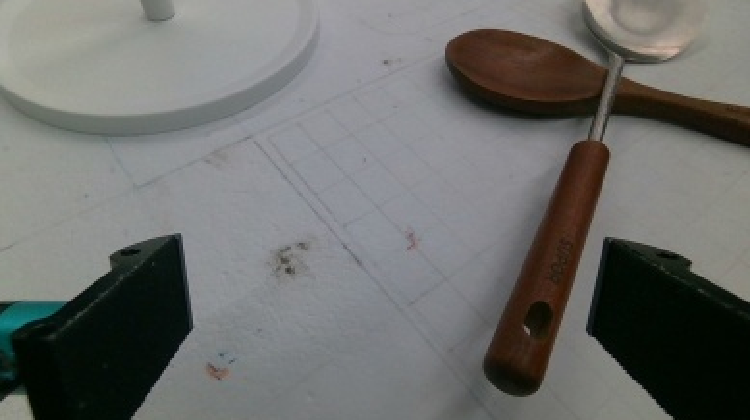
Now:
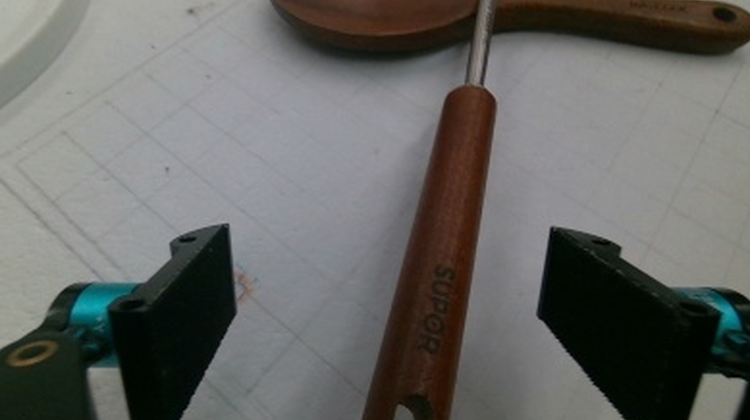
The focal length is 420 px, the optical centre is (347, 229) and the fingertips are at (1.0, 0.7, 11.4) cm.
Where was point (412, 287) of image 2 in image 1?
[543, 247]
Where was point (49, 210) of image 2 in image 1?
[287, 169]
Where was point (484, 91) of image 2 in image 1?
[603, 145]
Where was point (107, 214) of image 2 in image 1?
[324, 179]
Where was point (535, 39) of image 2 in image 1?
[642, 123]
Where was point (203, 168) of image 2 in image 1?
[389, 163]
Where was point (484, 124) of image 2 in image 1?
[601, 165]
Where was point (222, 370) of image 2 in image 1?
[393, 287]
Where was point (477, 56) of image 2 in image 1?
[598, 123]
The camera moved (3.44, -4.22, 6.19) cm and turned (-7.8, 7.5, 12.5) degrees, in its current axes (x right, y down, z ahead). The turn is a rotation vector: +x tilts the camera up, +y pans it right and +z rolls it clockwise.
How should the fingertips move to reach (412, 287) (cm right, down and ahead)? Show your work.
Same point in image 1: (543, 247)
Lens distortion: small
With the camera's turn undone = (543, 247) rotated by (7.8, -7.5, -12.5) degrees = (475, 155)
Shift in y = 155 - 287 = -132 px
Pixels from centre = 155 - 229 = -74 px
Depth = (focal length * move down - pixels from centre * move ahead) / shift = (420 * (-4.22) - (-74) * 6.19) / (-132) = (-1772.4 - (-458.06)) / (-132) = -1314.34 / (-132) = 10.0 cm
Right of the camera = (x - centre x) * depth / focal length = (412 - 347) * 10.0 / 420 = 1.5 cm
Down from the camera = (y - centre y) * depth / focal length = (287 - 229) * 10.0 / 420 = 1.4 cm
From the fingertips = (right, down, depth) - fingertips = (1.5, 1.4, 10.0) - (1.0, 0.7, 11.4) = (0.5, 0.7, -1.4) cm
Between the fingers? yes
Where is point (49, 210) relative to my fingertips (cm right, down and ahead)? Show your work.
Same point in image 1: (287, 169)
Lens distortion: small
With the camera's turn undone = (287, 169) rotated by (7.8, -7.5, -12.5) degrees = (208, 128)
Shift in x = 208 - 49 = 159 px
Pixels from centre = 208 - 347 = -139 px
Depth = (focal length * move right - pixels from centre * move ahead) / shift = (420 * 3.44 - (-139) * 6.19) / 159 = (1444.8 - (-860.41)) / 159 = 2305.21 / 159 = 14.5 cm
Right of the camera = (x - centre x) * depth / focal length = (49 - 347) * 14.5 / 420 = -10.3 cm
Down from the camera = (y - centre y) * depth / focal length = (210 - 229) * 14.5 / 420 = -0.7 cm
From the fingertips = (right, down, depth) - fingertips = (-10.3, -0.7, 14.5) - (1.0, 0.7, 11.4) = (-11.3, -1.4, 3.1) cm
Between the fingers? no
